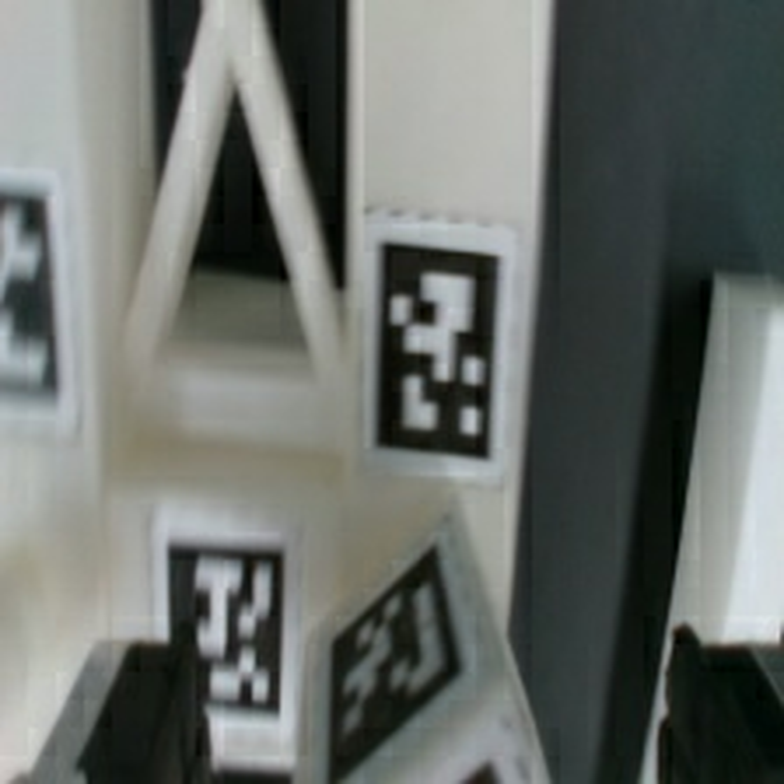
true distance the large square black-and-white tag @ (435,302) to the white tagged block @ (421,666)	33 mm
the white tagged block @ (421,666) distance from viewpoint	75 mm
the large square black-and-white tag @ (435,302) width	24 mm
depth at the large square black-and-white tag @ (435,302)	91 mm
